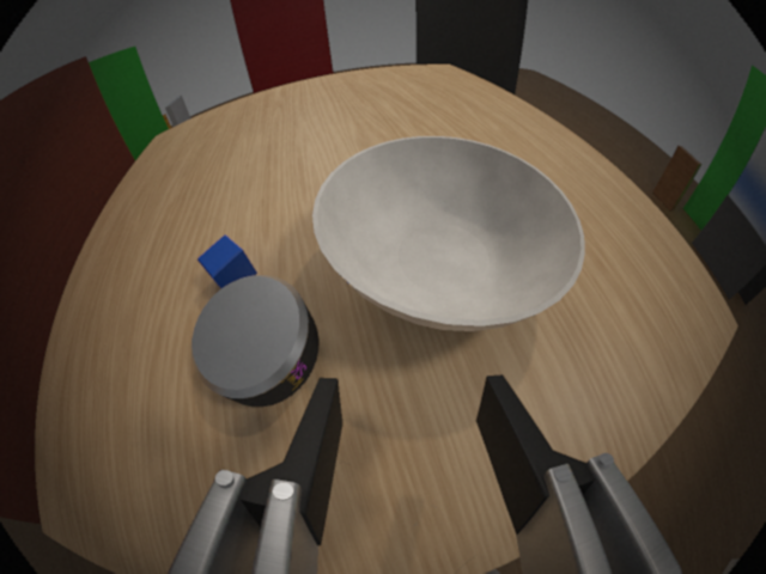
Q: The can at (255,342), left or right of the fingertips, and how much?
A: 8.5 cm left
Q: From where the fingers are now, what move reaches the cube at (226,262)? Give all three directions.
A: 13.0 cm left, 3.3 cm up, 10.3 cm forward
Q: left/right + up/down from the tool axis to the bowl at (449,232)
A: 4.4 cm right, 4.7 cm up
